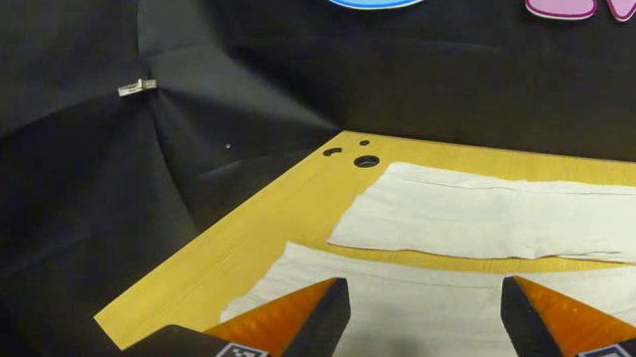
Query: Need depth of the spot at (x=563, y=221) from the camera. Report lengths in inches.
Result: About 14.7 in
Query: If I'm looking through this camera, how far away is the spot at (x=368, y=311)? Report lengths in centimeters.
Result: About 34.1 cm
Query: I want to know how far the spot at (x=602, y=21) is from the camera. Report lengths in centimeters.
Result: About 29.0 cm
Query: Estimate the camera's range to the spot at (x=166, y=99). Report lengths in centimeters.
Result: About 78.3 cm
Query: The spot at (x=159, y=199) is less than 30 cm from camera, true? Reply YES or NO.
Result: NO
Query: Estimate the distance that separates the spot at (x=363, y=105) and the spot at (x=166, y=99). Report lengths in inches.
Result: About 20.9 in
